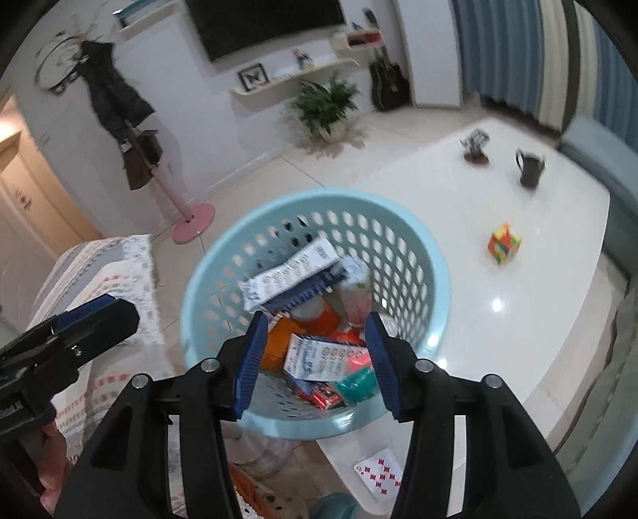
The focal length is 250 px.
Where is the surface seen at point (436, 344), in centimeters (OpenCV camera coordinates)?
(8.4, 6.0, 15.3)

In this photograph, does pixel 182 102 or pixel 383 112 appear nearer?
pixel 182 102

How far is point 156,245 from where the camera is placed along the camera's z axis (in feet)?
5.09

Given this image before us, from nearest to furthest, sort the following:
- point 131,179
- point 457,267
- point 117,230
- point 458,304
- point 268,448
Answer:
point 458,304
point 457,267
point 268,448
point 131,179
point 117,230

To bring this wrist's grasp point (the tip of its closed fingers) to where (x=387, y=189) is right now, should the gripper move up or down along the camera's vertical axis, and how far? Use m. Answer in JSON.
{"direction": "up", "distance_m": 0.229}

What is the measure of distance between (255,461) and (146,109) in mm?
1615

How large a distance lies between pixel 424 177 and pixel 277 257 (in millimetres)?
521

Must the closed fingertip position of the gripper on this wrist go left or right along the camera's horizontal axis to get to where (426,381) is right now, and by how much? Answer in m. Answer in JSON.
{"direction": "right", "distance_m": 0.034}

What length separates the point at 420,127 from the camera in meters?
1.59

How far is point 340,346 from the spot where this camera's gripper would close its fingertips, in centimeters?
19.1

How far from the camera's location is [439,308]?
16.7 centimetres

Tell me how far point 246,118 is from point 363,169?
2.974 feet

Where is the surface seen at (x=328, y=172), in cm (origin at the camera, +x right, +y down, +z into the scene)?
(6.3, -54.2, 146.5)

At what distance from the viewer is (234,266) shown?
0.992ft

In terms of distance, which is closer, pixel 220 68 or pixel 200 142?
pixel 220 68

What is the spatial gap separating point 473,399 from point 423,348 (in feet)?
0.32

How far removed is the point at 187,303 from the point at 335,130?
169.3 centimetres

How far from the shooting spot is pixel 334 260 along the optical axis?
0.28 meters

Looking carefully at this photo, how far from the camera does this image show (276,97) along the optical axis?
58.38 inches

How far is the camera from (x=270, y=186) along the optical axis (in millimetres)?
1538

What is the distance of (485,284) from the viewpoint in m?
0.41

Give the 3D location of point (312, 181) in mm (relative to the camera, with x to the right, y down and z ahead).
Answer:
(-33, -481, 1452)

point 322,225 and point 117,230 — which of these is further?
point 117,230

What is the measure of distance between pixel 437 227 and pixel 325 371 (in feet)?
1.36

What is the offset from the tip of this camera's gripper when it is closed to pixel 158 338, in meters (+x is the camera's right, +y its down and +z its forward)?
(-0.152, 0.038, 0.058)

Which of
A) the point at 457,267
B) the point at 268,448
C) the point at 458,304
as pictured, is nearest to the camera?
the point at 458,304

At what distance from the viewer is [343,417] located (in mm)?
140
